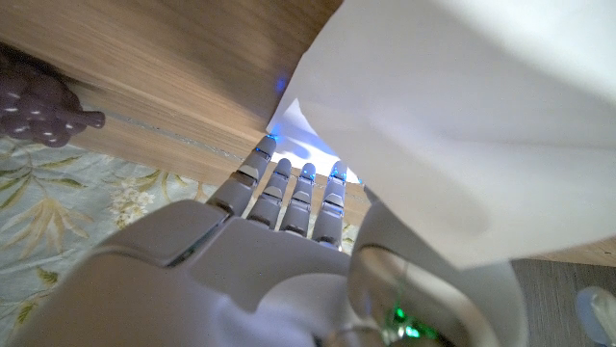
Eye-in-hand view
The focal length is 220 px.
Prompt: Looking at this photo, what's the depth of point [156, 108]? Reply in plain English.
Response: That's 220 mm.

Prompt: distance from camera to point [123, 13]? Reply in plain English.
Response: 125 mm, roughly.

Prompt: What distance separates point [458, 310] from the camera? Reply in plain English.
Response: 47 mm.

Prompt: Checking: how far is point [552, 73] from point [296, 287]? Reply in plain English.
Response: About 132 mm apart.

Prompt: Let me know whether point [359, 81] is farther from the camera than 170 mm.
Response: no

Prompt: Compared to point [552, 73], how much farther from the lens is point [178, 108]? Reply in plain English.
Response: by 120 mm

